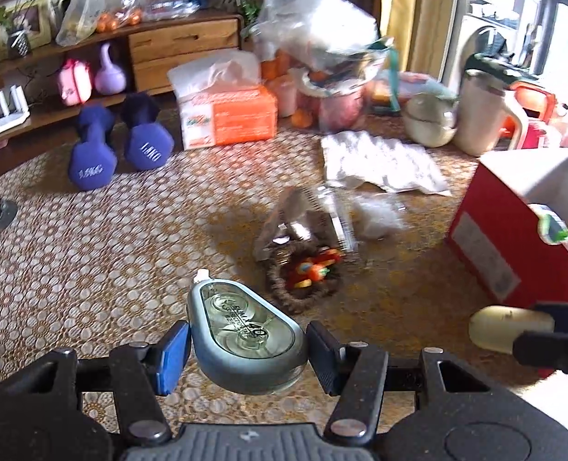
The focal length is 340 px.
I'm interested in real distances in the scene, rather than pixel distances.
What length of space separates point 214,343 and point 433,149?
0.509m

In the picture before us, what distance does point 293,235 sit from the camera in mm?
325

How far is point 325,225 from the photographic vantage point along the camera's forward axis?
0.326 meters

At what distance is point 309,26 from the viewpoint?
368 millimetres

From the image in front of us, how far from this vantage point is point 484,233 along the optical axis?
31.2cm

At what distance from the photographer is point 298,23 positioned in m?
0.374

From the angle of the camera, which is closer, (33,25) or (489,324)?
(489,324)

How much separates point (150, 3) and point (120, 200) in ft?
4.507

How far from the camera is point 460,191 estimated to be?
0.442 metres

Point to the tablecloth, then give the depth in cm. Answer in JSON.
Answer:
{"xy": [69, 271], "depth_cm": 30.1}

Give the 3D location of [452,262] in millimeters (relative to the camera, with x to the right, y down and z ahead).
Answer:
(186, 33, 345)

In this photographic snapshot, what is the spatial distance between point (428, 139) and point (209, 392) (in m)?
0.470

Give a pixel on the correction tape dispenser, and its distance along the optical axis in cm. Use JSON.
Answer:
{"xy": [245, 339], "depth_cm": 13.5}

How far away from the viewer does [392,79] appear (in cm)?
44.1

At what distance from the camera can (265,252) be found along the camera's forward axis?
320 millimetres

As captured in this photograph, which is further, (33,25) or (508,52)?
(508,52)

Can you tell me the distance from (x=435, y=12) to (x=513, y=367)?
5.598 feet

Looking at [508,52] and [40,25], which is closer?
[40,25]

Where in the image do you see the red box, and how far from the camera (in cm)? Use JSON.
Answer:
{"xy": [527, 238], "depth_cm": 25.8}

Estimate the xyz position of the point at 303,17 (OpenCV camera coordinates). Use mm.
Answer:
(31, -264, 367)
